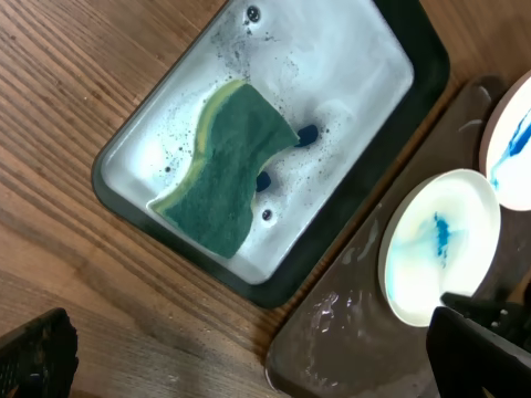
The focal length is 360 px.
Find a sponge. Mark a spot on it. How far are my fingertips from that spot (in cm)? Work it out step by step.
Where the fingertips would meet: pixel (248, 326), depth ≈ 9.5 cm
Sponge: pixel (245, 132), depth ≈ 25.1 cm
Forward = object depth - fingertip depth = 25.1 - 9.5 = 15.6 cm
Right of the fingertips ≈ -0.4 cm
Down from the fingertips ≈ -8.1 cm
Distance = √(forward² + right² + down²) = √(15.6² + (-0.4)² + (-8.1)²) = 17.6 cm
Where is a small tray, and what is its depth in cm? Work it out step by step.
Location: (343, 61)
Edge pixels: (188, 49), (373, 186)
Size in pixels = √((373 - 188)² + (186 - 49)²) = 230 px
True size ≈ 18.8 cm
Distance = focal length × true size / size in pixels = 360 × 18.8 / 230 = 29.4 cm
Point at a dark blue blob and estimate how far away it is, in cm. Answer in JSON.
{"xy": [309, 133], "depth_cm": 30.6}
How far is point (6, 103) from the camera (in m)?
0.219
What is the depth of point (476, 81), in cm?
38.3
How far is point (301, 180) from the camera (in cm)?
31.3
